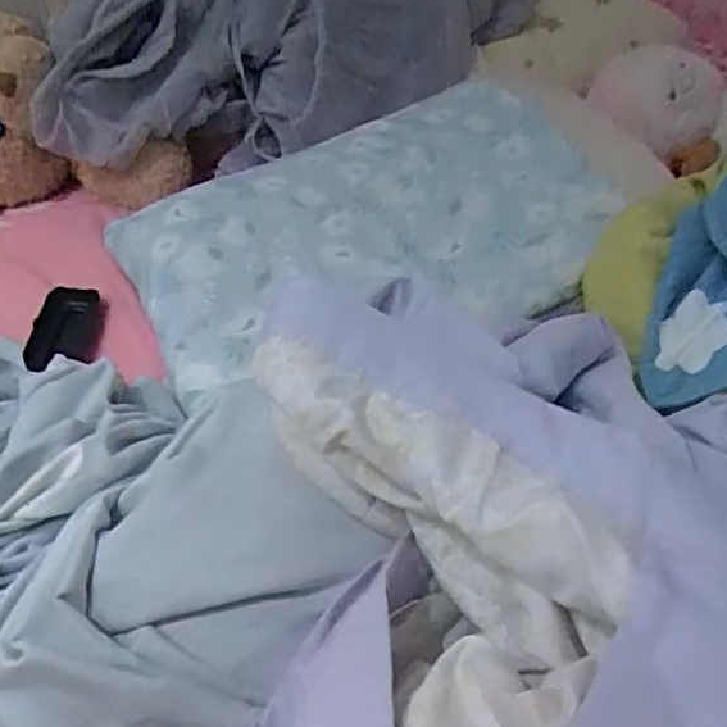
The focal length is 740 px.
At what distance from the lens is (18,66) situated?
870 millimetres

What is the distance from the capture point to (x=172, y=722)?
353 millimetres

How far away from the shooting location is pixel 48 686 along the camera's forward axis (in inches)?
14.28

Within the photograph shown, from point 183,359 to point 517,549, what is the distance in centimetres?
32.9

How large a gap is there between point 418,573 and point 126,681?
0.513 ft

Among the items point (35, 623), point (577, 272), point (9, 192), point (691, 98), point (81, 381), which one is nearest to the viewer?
point (35, 623)

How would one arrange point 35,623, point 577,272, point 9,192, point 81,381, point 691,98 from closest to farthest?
point 35,623, point 81,381, point 577,272, point 691,98, point 9,192

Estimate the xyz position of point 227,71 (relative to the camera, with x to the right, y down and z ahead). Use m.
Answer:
(-0.151, -0.325, 0.805)

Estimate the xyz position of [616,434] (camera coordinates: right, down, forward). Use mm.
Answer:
(127, 35, 376)

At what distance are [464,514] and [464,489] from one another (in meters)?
0.01

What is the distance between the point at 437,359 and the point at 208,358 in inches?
7.98

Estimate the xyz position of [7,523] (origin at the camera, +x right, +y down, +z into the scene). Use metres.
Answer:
(-0.215, 0.097, 0.444)

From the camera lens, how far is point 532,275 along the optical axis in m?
0.62

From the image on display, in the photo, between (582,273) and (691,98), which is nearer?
(582,273)

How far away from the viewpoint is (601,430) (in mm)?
380

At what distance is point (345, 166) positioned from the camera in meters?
0.72

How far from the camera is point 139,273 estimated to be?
682 mm

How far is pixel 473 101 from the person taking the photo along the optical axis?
29.38 inches

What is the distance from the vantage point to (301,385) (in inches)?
15.28

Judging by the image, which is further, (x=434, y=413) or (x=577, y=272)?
(x=577, y=272)

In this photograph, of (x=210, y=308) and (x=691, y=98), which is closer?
(x=210, y=308)

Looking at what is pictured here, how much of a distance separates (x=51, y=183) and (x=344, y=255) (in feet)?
1.50

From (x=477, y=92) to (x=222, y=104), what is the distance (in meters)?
0.30
